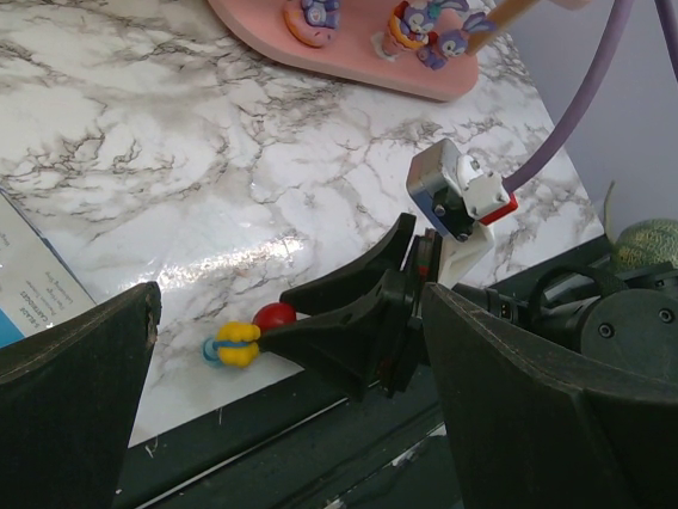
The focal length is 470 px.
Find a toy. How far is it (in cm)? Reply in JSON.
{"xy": [447, 46], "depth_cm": 54.3}
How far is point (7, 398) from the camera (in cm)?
7.6
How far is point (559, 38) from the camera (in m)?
0.78
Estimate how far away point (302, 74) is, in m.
0.50
